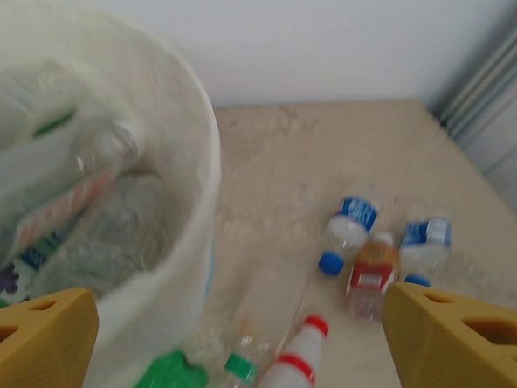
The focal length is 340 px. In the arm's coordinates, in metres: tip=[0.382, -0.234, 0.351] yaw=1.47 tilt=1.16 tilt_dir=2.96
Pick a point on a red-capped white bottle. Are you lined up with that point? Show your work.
Red-capped white bottle: pixel (296, 365)
Going straight down, the gripper lands: below the picture
Offset right in the picture ≈ 0.119 m
Offset up in the picture ≈ 0.042 m
Picture right, in the arm's axes = (cos(yaw), sin(yaw)) = (cos(1.47), sin(1.47)) = (0.101, 0.995)
Picture up, in the arm's axes = (-sin(yaw), cos(yaw)) = (-0.995, 0.101)
Move = offset right × picture right + offset up × picture up = 0.119 × (0.101, 0.995) + 0.042 × (-0.995, 0.101) = (-0.030, 0.123) m
Target = tip + move = (0.382, -0.234) + (-0.030, 0.123) = (0.352, -0.111) m
Length of the move = √((-0.030)² + 0.123²) = 0.127 m
Lined up (within 0.02 m)? 0.127 ≥ 0.02, so no
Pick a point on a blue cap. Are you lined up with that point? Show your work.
Blue cap: pixel (331, 263)
Going straight down, the gripper lands: below the picture
Offset right in the picture ≈ 0.182 m
Offset up in the picture ≈ 0.165 m
Picture right, in the arm's axes = (cos(yaw), sin(yaw)) = (cos(1.47), sin(1.47)) = (0.101, 0.995)
Picture up, in the arm's axes = (-sin(yaw), cos(yaw)) = (-0.995, 0.101)
Move = offset right × picture right + offset up × picture up = 0.182 × (0.101, 0.995) + 0.165 × (-0.995, 0.101) = (-0.146, 0.198) m
Target = tip + move = (0.382, -0.234) + (-0.146, 0.198) = (0.236, -0.036) m
Length of the move = √((-0.146)² + 0.198²) = 0.246 m
Lined up (within 0.02 m)? 0.246 ≥ 0.02, so no
